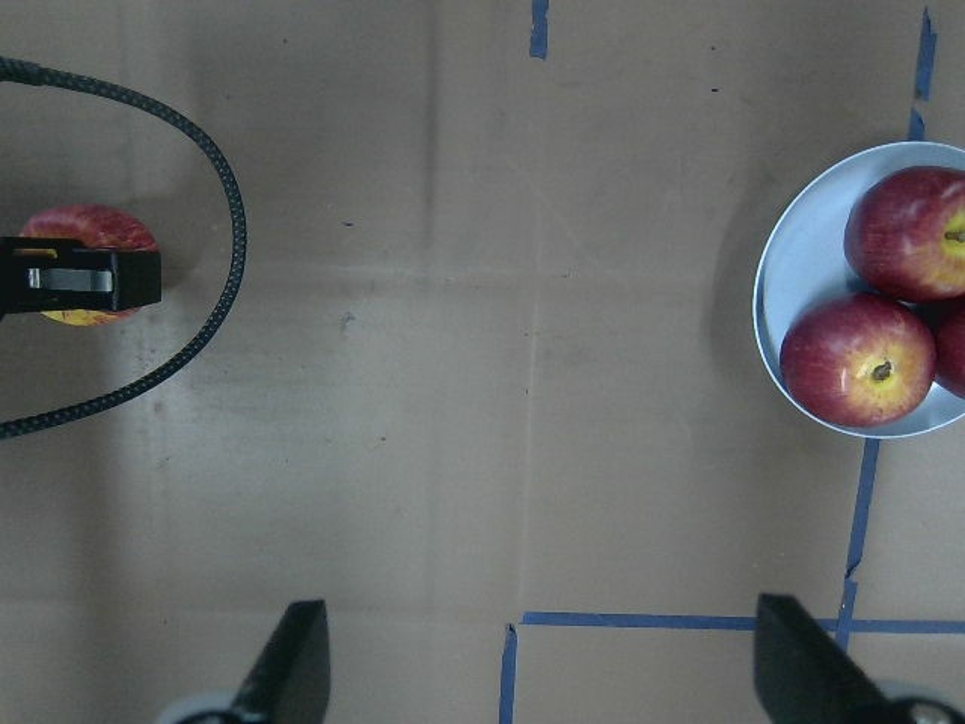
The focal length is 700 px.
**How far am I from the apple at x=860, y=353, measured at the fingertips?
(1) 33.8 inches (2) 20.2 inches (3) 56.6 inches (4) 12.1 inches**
4

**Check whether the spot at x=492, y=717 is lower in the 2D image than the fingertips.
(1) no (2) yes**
2

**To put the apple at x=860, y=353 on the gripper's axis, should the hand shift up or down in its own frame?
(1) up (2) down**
1

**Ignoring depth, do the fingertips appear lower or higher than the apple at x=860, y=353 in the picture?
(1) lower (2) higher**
1

